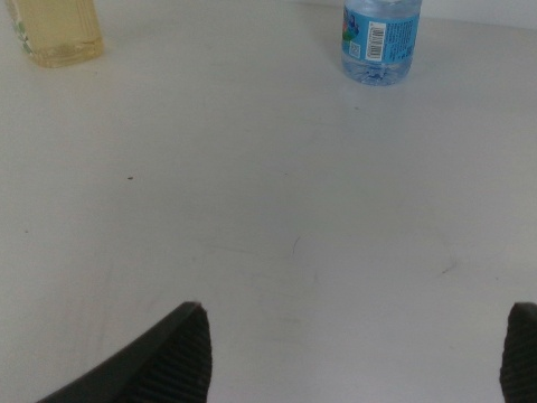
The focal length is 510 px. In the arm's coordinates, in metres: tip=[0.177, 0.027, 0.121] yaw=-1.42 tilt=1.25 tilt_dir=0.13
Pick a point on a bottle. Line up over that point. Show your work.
Bottle: at (379, 20)
Where the gripper would land: below the picture
Error right in the picture: about 0.033 m
Error up in the picture: about 0.358 m
Picture right, in the arm's axes = (cos(yaw), sin(yaw)) = (cos(-1.42), sin(-1.42)) = (0.150, -0.989)
Picture up, in the arm's axes = (-sin(yaw), cos(yaw)) = (0.989, 0.150)
Move = error right * picture right + error up * picture up = 0.033 * (0.150, -0.989) + 0.358 * (0.989, 0.150) = (0.359, 0.021) m
Target = tip + move = (0.177, 0.027) + (0.359, 0.021) = (0.536, 0.048) m
Length of the move = sqrt(0.359^2 + 0.021^2) = 0.360 m
Lined up already (within 0.02 m)? 0.360 >= 0.02, so no
